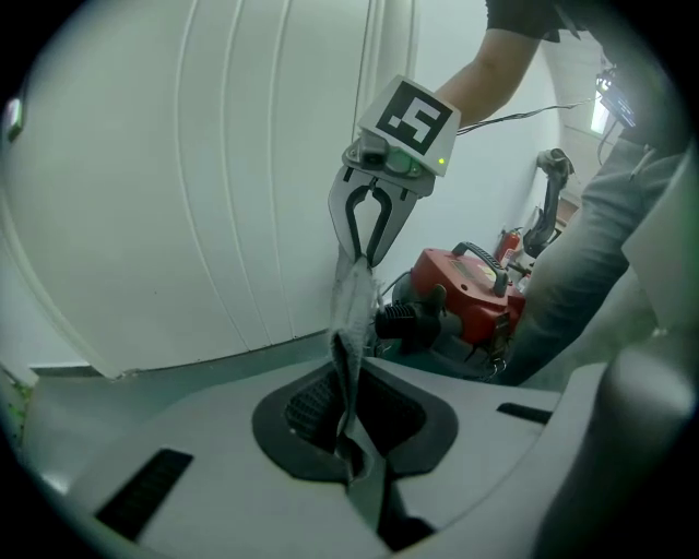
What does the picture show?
A gripper with a square marker on it holds a strip of grey material above a pale surface with a black-rimmed opening, while a person stands at the right near a red machine.
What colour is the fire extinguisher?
Red
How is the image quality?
It is a fisheye view with dark corners and a hazy, slightly soft look.
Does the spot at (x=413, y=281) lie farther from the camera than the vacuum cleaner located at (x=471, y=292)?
yes
